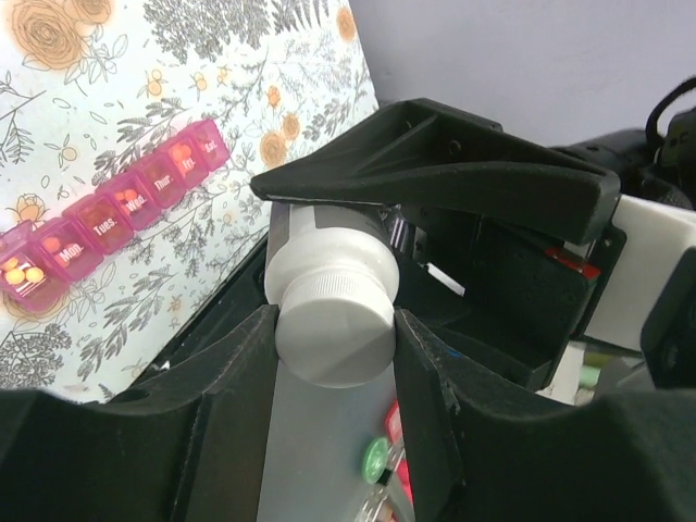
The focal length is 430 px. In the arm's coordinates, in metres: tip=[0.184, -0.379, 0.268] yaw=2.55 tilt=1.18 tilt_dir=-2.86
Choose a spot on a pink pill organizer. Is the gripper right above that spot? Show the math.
Pink pill organizer: at (54, 256)
Spot straight below the gripper: (39, 274)
Gap right in the image ~ 0.007 m
Gap up in the image ~ 0.011 m
Image right, in the arm's axes = (cos(yaw), sin(yaw)) = (cos(2.55), sin(2.55)) = (-0.830, 0.558)
Image up, in the arm's axes = (-sin(yaw), cos(yaw)) = (-0.558, -0.830)
Move = gap right * image right + gap up * image up = 0.007 * (-0.830, 0.558) + 0.011 * (-0.558, -0.830) = (-0.012, -0.005) m
New position = tip + move = (0.184, -0.379) + (-0.012, -0.005) = (0.172, -0.384) m
Length of the move = sqrt((-0.012)**2 + (-0.005)**2) = 0.013 m
Lined up (within 0.02 m)? 0.013 < 0.02, so yes
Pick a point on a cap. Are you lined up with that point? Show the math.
Cap: at (334, 331)
Spot straight below the gripper: (39, 274)
Gap right in the image ~ -0.017 m, after correcting for the viewing angle (in raw pixels, the point is right of the landing spot)
Gap up in the image ~ -0.001 m
Image right, in the arm's axes = (cos(yaw), sin(yaw)) = (cos(2.55), sin(2.55)) = (-0.830, 0.558)
Image up, in the arm's axes = (-sin(yaw), cos(yaw)) = (-0.558, -0.830)
Move = gap right * image right + gap up * image up = -0.017 * (-0.830, 0.558) + (-0.001) * (-0.558, -0.830) = (0.015, -0.009) m
New position = tip + move = (0.184, -0.379) + (0.015, -0.009) = (0.199, -0.388) m
Length of the move = sqrt(0.015**2 + (-0.009)**2) = 0.017 m
Lined up (within 0.02 m)? 0.017 < 0.02, so yes
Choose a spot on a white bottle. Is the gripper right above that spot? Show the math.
White bottle: at (332, 269)
Spot straight below the gripper: (39, 274)
Gap right in the image ~ -0.010 m, after correcting for the viewing angle (in raw pixels, the point is right of the landing spot)
Gap up in the image ~ 0.017 m
Image right, in the arm's axes = (cos(yaw), sin(yaw)) = (cos(2.55), sin(2.55)) = (-0.830, 0.558)
Image up, in the arm's axes = (-sin(yaw), cos(yaw)) = (-0.558, -0.830)
Move = gap right * image right + gap up * image up = -0.010 * (-0.830, 0.558) + 0.017 * (-0.558, -0.830) = (-0.001, -0.020) m
New position = tip + move = (0.184, -0.379) + (-0.001, -0.020) = (0.183, -0.399) m
Length of the move = sqrt((-0.001)**2 + (-0.020)**2) = 0.02002 m
Lined up (within 0.02 m)? 0.02002 >= 0.02, so no
